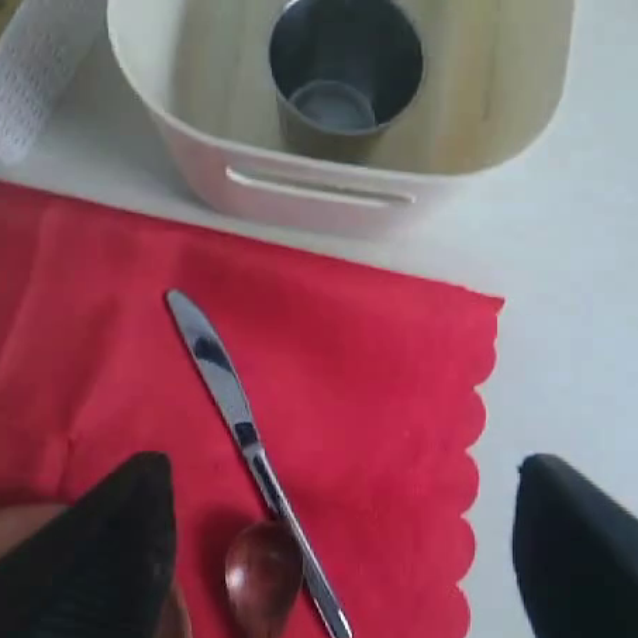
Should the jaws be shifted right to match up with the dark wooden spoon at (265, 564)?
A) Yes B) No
B) No
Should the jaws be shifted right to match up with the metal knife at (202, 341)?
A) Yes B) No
B) No
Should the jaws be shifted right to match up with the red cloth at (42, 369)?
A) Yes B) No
B) No
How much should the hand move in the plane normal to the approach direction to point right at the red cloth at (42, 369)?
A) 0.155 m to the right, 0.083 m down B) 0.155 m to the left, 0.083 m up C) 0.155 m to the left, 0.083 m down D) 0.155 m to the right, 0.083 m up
C) 0.155 m to the left, 0.083 m down
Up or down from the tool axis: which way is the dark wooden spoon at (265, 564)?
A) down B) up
A) down
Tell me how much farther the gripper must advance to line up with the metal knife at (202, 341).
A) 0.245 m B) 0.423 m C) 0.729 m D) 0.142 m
A) 0.245 m
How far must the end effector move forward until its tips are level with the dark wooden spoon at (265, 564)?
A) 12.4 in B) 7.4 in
B) 7.4 in
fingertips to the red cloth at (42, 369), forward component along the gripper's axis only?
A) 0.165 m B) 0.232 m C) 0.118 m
B) 0.232 m
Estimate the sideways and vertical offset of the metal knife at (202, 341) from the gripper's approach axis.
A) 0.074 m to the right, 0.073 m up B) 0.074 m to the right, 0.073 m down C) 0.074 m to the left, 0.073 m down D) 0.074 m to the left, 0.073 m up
C) 0.074 m to the left, 0.073 m down
